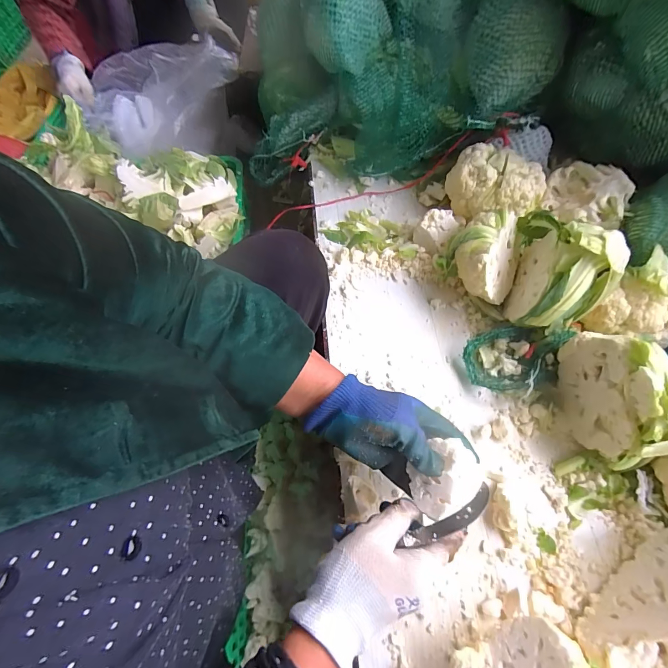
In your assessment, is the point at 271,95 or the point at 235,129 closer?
the point at 271,95

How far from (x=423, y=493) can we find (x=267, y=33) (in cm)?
94.2

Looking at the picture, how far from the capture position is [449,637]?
15.04 inches

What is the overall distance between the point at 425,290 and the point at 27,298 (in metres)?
0.525

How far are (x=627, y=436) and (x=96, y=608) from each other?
50.9cm

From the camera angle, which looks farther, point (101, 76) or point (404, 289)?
point (101, 76)

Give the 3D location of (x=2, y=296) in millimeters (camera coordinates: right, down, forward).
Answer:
(-161, -18, 174)

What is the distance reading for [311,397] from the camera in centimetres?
36.6

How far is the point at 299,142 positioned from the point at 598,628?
2.815ft

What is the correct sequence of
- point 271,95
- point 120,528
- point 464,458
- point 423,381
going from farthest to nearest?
1. point 271,95
2. point 423,381
3. point 464,458
4. point 120,528

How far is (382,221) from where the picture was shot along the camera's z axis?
663mm

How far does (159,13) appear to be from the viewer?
44.34 inches

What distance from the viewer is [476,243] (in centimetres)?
52.0

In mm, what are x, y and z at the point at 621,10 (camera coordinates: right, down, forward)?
(415, -468, 518)

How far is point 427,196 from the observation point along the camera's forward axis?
70.6 centimetres

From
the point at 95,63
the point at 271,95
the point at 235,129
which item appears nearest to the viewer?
the point at 271,95

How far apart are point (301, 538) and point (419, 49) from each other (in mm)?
856

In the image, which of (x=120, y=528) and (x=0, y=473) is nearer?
(x=0, y=473)

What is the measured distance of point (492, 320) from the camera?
0.568 meters

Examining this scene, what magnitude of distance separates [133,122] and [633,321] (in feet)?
4.400

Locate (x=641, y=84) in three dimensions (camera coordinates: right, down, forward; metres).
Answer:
(0.487, -0.395, 0.568)

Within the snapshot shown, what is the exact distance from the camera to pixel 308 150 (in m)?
0.765

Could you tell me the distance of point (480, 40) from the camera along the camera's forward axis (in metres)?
0.613
